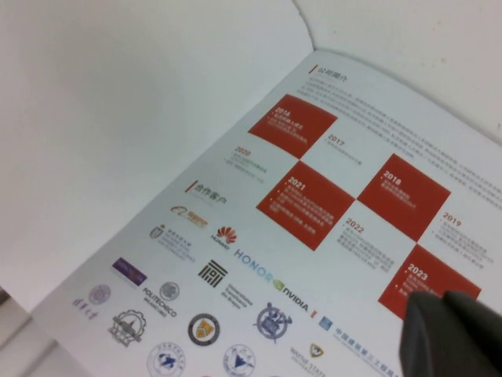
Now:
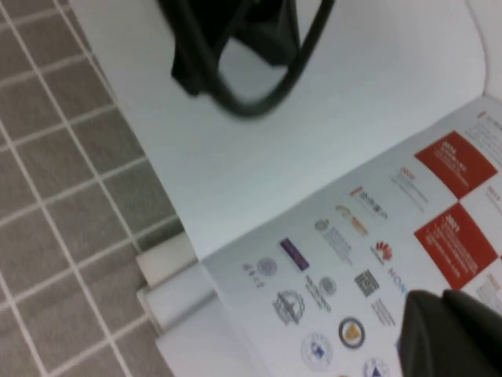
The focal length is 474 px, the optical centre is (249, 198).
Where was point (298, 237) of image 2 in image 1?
[132, 253]
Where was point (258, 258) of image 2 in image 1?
[89, 289]
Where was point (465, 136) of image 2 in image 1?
[298, 95]
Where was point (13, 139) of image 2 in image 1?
out of view
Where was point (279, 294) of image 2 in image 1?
[115, 318]
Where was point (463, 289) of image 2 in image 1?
[321, 243]
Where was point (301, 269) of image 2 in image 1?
[138, 284]
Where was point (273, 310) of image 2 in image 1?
[110, 337]
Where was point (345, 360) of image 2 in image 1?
[201, 359]
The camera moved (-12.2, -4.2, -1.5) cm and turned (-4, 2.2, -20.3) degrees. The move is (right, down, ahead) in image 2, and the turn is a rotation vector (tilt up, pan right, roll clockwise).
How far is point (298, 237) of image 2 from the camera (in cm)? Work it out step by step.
Match in image 1: (132, 253)
Lens distortion: small
Without the rotation = (132, 253) rotated by (4, -2.2, 20.3) degrees = (107, 173)
Shift in x = 107 - 298 = -191 px
Pixels from centre = 107 - 249 = -142 px
Depth = (focal length * move right - pixels from centre * move ahead) / shift = (474 * (-12.2) - (-142) * (-1.5)) / (-191) = (-5782.8 - 213) / (-191) = -5995.8 / (-191) = 31.4 cm
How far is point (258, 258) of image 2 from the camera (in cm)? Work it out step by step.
Match in image 1: (89, 289)
Lens distortion: small
Without the rotation = (89, 289) rotated by (4, -2.2, 20.3) degrees = (54, 192)
Shift in x = 54 - 258 = -204 px
Pixels from centre = 54 - 249 = -195 px
Depth = (focal length * move right - pixels from centre * move ahead) / shift = (474 * (-12.2) - (-195) * (-1.5)) / (-204) = (-5782.8 - 292.5) / (-204) = -6075.3 / (-204) = 29.8 cm
